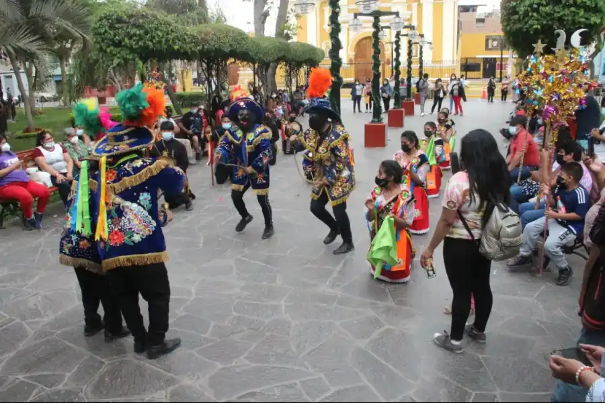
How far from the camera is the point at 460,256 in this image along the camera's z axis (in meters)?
3.71

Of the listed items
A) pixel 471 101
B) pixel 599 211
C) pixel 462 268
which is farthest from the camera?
pixel 471 101

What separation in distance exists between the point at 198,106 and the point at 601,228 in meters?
11.9

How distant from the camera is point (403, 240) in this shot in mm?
5387

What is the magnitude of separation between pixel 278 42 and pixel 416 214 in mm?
15216

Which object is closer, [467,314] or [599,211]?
[599,211]

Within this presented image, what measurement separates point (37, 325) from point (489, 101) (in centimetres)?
2804

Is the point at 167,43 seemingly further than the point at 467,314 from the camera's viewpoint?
Yes

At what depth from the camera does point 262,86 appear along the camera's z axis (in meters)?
22.8

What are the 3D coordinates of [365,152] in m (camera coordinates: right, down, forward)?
(1.57, -1.22, 13.12)

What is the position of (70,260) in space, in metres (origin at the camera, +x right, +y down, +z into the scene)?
(-1.74, 0.44, 3.94)

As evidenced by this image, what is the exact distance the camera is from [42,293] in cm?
537

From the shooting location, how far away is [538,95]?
18.8 feet

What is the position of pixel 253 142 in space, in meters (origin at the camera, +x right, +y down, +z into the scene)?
(-0.60, -0.74, 6.51)

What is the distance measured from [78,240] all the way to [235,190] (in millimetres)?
3056

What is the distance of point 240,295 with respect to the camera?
17.0 feet

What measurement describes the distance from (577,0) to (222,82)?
12.2 meters

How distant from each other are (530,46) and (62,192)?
8.77 meters

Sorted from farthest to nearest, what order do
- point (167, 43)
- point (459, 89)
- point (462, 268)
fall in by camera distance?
1. point (459, 89)
2. point (167, 43)
3. point (462, 268)

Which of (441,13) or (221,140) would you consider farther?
(441,13)

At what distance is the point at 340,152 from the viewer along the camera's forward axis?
5832 mm

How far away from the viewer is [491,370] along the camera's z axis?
3791 millimetres

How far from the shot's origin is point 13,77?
130 ft
